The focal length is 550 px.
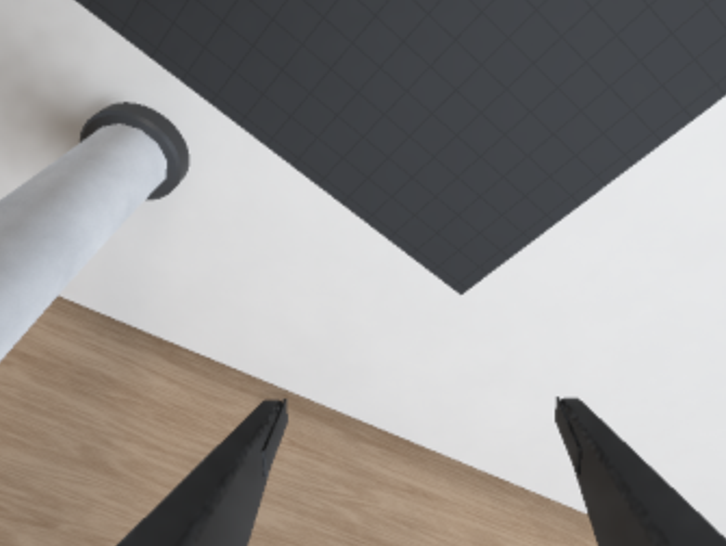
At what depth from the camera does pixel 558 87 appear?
0.41 metres

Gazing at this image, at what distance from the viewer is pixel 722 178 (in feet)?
1.44

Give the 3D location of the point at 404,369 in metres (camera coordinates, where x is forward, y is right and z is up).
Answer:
(0.650, 0.051, -0.107)

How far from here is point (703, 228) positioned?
0.47m

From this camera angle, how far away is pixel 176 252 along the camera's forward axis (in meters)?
0.59

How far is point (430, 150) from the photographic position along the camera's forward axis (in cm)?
46.8

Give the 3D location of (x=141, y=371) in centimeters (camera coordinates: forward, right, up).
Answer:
(65.9, -24.1, -10.4)

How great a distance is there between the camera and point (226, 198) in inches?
21.15

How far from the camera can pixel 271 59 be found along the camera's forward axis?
0.44 meters

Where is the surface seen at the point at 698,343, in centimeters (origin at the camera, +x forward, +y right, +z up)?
(55.8, 35.3, -7.3)

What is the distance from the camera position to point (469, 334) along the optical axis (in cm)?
60.0

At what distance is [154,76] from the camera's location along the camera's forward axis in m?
0.47
